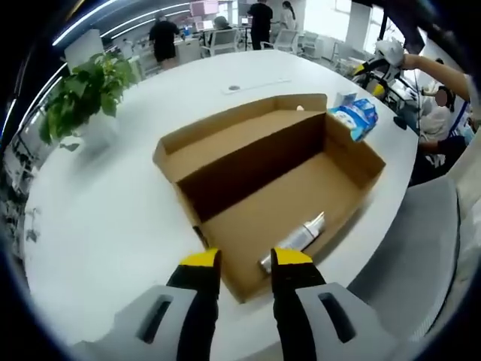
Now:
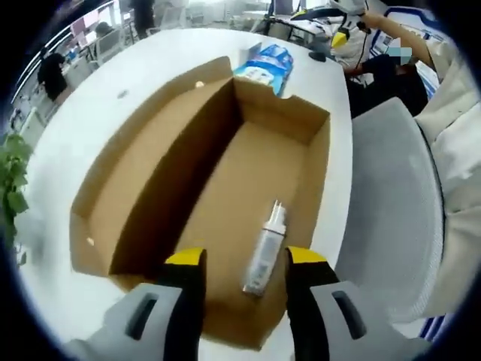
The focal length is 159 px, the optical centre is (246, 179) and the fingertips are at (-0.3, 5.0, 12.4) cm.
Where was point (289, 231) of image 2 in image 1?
[319, 237]
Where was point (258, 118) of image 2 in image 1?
[334, 153]
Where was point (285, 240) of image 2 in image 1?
[314, 242]
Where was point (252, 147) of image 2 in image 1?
[318, 172]
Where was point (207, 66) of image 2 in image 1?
[309, 97]
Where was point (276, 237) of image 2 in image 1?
[308, 236]
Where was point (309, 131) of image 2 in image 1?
[366, 177]
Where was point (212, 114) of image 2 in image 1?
[300, 133]
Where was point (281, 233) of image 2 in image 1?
[313, 235]
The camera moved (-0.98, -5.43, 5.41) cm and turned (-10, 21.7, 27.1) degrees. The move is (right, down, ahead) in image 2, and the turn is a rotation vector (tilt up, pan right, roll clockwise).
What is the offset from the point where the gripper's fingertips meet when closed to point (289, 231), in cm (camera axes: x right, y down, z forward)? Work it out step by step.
Match in image 1: (319, 237)
Lens distortion: noticeable, but triangulation still works here
Corrected for the turn = (319, 237) rotated by (10, -21.7, -27.1) degrees = (264, 183)
Parallax in y = 183 − 231 = -48 px
Pixels from centre = 183 − 179 = 4 px
Depth = (focal length × move down − pixels from centre × move ahead) / parallax = (159 × (-5.43) − 4 × 5.41) / (-48) = (-863.37 − 21.64) / (-48) = -885.01 / (-48) = 18.4 cm
Right of the camera ≈ 5.4 cm
Down from the camera ≈ 6.4 cm
Offset = (right, down, depth) − fingertips = (5.4, 6.4, 18.4) − (-0.3, 5.0, 12.4) = (5.7, 1.4, 6.0) cm
Between the fingers? no
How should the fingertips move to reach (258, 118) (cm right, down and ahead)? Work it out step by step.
Match in image 1: (334, 153)
Lens distortion: too large to triangulate
Depth by eye ≈ 25.6 cm
Right of the camera ≈ 2.0 cm
Down from the camera ≈ -10.3 cm
Offset = (right, down, depth) − fingertips = (2.0, -10.3, 25.6) − (-0.3, 5.0, 12.4) = (2.3, -15.3, 13.2) cm
Between the fingers? no
